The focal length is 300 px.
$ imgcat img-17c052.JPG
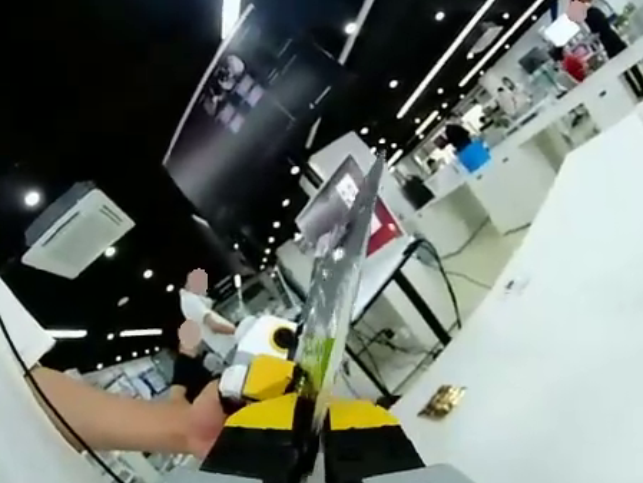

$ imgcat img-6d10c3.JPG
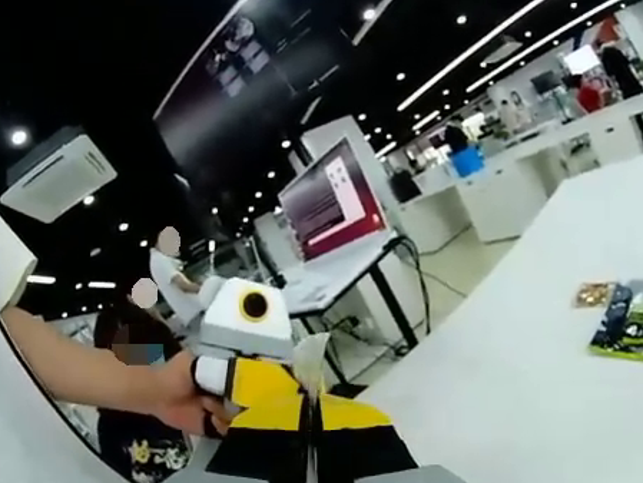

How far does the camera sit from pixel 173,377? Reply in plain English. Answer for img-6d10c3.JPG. Maybe 23cm.
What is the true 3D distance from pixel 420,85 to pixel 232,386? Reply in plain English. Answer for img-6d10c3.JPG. The distance is about 584cm.
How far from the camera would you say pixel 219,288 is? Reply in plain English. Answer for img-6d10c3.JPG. Close to 26cm.
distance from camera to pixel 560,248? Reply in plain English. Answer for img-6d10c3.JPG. 48cm.
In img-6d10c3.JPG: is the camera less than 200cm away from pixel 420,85 no
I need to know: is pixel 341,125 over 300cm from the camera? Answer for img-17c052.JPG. yes
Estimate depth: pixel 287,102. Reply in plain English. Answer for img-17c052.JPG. 64cm from the camera.
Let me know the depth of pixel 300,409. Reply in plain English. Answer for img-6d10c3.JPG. 9cm from the camera.
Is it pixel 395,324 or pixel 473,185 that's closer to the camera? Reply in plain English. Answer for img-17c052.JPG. Pixel 395,324 is nearer.
